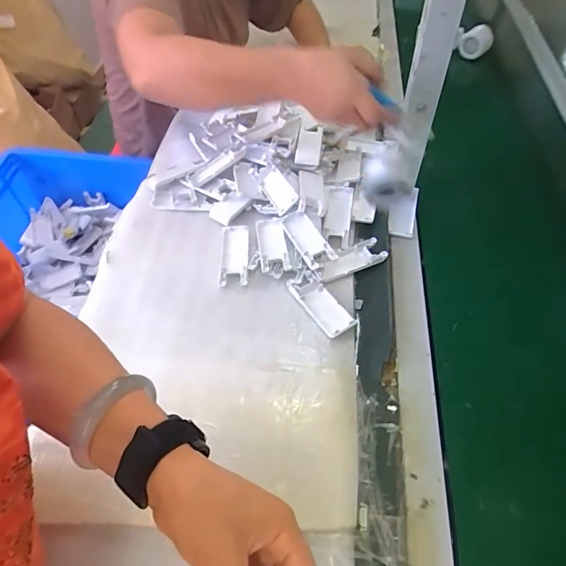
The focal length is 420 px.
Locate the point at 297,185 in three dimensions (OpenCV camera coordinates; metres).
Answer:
(0.022, -0.154, 0.664)

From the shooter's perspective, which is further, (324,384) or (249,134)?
(249,134)

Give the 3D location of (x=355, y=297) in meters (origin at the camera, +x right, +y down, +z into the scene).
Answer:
(0.097, 0.020, 0.561)

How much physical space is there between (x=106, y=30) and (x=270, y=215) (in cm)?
44.3

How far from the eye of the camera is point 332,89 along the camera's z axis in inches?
19.70

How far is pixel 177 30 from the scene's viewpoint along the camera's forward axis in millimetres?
547

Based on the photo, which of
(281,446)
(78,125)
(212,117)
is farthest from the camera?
(78,125)

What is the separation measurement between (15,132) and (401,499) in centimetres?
168.5

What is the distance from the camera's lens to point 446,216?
0.602 m

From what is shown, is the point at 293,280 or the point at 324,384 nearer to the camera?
the point at 324,384

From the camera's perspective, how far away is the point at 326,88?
50.2cm

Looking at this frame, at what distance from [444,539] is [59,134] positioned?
69.92 inches

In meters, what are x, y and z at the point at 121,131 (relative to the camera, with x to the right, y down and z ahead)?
(-0.391, -0.366, 1.016)

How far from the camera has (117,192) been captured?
91.6cm

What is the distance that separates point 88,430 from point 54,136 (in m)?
1.627

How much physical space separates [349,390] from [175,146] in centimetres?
53.3

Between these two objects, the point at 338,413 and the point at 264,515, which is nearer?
the point at 264,515

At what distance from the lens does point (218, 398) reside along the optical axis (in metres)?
0.471

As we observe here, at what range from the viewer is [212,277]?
0.586 m

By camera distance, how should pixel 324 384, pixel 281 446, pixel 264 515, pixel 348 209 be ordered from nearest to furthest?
1. pixel 264 515
2. pixel 281 446
3. pixel 324 384
4. pixel 348 209

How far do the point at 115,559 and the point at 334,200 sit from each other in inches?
20.38

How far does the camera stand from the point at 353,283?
0.570m

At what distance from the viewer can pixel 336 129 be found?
760mm
